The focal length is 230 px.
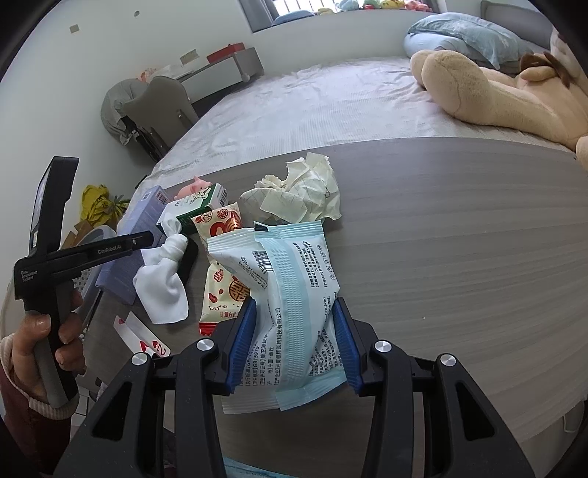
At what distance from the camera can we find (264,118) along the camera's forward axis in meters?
0.65

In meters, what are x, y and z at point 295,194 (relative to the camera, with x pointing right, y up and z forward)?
(0.001, 0.036, 0.155)

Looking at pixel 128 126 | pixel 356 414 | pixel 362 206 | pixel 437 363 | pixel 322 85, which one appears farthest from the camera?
pixel 128 126

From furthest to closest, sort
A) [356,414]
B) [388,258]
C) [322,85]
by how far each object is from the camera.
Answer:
[322,85], [388,258], [356,414]

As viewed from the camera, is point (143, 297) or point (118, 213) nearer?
point (143, 297)

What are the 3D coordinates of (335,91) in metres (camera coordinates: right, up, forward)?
(0.147, 0.552, 0.660)

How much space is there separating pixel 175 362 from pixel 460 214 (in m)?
0.21

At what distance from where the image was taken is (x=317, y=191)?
0.16 m

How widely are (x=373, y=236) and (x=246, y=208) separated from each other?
3.84 inches

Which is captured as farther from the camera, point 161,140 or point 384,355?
point 161,140

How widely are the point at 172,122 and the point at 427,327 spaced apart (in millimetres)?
1482

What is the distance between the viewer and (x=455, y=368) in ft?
0.18

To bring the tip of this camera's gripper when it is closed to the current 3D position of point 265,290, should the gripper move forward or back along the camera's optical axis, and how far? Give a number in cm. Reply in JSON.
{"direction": "back", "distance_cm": 1.9}

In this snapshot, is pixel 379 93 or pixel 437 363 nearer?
pixel 437 363

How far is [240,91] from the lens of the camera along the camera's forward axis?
1.15 metres

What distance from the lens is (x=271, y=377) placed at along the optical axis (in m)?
0.09

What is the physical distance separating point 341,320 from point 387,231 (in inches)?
3.61

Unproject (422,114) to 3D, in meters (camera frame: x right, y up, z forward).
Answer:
(0.323, 0.335, 0.433)

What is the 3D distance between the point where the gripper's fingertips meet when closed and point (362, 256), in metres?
0.06

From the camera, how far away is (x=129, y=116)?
95.9cm

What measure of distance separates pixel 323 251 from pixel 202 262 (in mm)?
126

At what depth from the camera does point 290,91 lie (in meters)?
0.80

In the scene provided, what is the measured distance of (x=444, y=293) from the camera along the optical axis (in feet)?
0.39

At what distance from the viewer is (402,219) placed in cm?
16.2

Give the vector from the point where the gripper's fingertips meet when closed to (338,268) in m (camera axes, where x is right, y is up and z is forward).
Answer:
(0.029, 0.021, 0.026)

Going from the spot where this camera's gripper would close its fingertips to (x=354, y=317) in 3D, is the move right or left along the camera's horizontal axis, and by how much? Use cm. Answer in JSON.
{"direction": "right", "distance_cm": 3.6}

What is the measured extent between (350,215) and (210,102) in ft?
5.03
